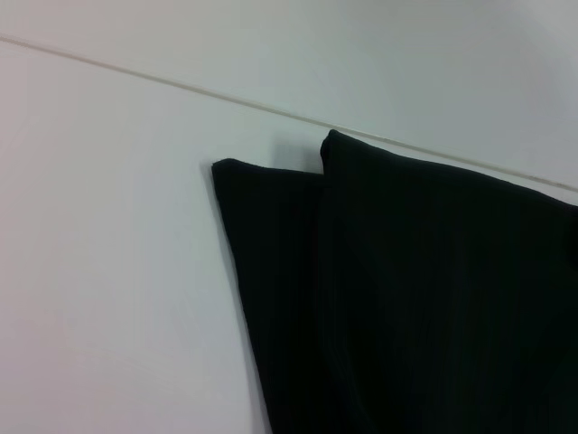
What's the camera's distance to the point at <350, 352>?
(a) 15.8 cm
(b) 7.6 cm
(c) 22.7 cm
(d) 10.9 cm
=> (c) 22.7 cm
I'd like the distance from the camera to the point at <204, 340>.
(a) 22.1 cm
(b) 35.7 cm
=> (a) 22.1 cm
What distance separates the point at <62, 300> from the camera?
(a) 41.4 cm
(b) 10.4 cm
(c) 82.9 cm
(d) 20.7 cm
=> (d) 20.7 cm
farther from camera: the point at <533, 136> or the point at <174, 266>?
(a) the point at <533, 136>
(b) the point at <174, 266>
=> (a) the point at <533, 136>
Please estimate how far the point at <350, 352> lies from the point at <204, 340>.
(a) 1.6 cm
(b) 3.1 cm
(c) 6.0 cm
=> (c) 6.0 cm
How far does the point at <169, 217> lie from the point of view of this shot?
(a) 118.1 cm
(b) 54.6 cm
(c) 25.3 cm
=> (c) 25.3 cm
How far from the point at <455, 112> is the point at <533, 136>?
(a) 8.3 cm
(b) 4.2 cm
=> (a) 8.3 cm
